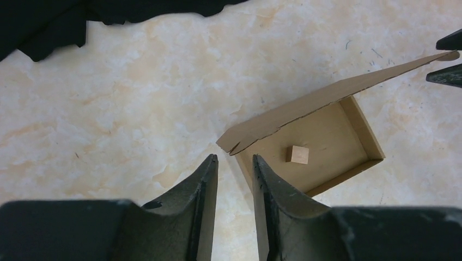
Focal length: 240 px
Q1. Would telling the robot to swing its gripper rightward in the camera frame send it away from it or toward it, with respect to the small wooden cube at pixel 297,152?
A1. toward it

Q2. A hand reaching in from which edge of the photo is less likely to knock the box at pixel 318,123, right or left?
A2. left

